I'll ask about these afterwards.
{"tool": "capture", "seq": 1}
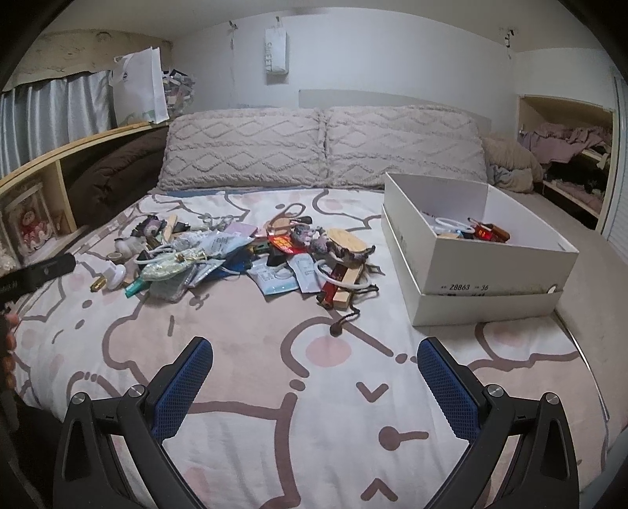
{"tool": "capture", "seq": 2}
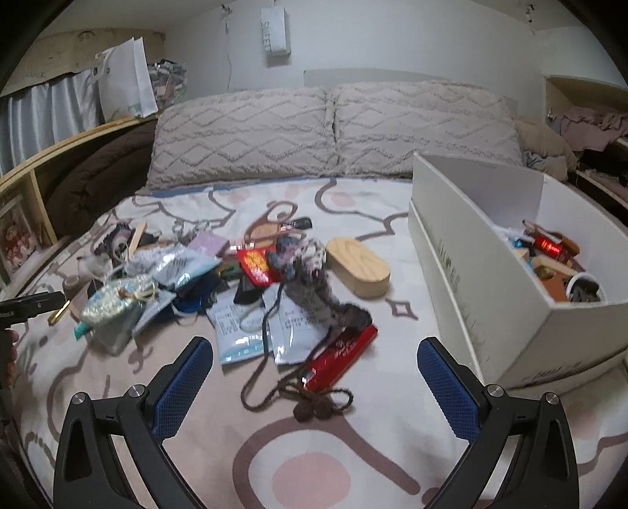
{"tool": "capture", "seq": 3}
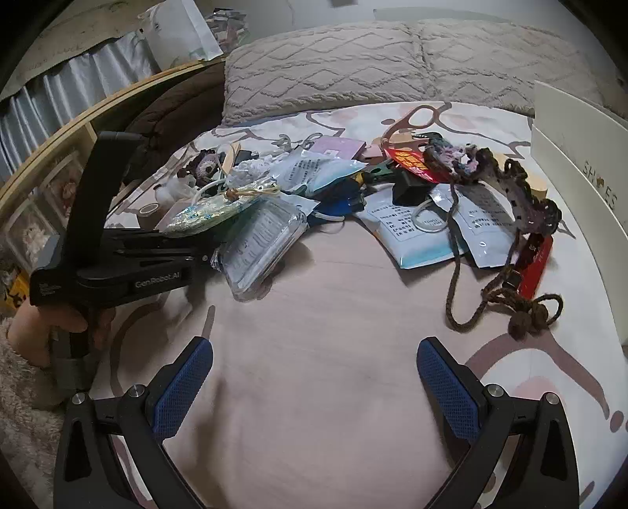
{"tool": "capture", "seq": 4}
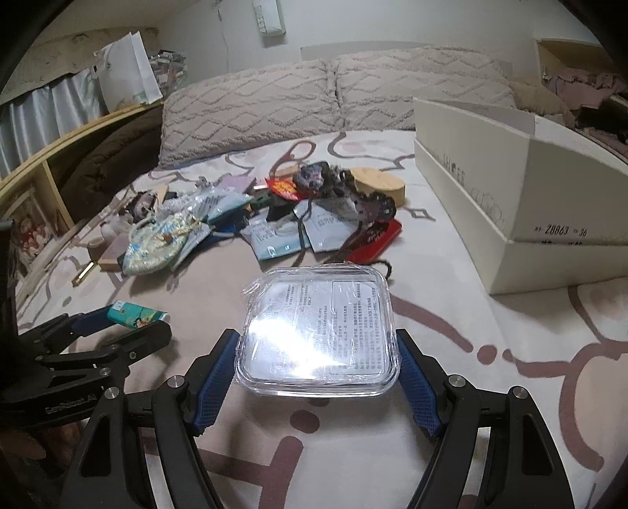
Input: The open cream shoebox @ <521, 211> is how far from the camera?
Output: Approximately 10.4cm.
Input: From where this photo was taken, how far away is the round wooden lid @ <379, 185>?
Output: Approximately 24.8cm.
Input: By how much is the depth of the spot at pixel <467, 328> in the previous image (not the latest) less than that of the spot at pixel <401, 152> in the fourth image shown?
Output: 28.5cm.
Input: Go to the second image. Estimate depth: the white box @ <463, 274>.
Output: Approximately 15.6cm.
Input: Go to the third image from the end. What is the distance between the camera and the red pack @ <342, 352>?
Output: Approximately 17.8cm.
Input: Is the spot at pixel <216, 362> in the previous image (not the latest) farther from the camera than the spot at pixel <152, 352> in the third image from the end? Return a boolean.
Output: False
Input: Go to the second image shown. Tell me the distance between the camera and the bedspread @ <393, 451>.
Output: Approximately 11.5cm.
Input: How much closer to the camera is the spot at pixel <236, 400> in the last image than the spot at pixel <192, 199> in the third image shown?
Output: 16.8cm.
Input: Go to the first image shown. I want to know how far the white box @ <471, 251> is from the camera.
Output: Approximately 20.8cm.
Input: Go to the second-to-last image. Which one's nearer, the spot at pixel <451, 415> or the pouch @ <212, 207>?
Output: The spot at pixel <451, 415>.
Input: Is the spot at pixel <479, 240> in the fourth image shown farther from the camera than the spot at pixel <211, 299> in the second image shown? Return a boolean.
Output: False
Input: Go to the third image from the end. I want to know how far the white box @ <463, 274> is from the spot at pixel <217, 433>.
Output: Approximately 21.0cm.
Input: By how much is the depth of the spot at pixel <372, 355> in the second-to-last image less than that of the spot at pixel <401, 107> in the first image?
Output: 66.5cm.
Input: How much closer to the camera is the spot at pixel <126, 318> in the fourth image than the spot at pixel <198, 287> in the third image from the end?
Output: 10.1cm.
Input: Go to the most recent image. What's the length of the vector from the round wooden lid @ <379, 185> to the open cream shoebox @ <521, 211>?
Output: Approximately 16.4cm.
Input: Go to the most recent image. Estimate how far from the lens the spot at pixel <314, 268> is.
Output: Approximately 13.4cm.
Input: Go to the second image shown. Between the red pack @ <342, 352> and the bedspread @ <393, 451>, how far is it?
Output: Approximately 8.5cm.
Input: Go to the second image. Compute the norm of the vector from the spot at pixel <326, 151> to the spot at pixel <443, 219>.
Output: Approximately 54.9cm.
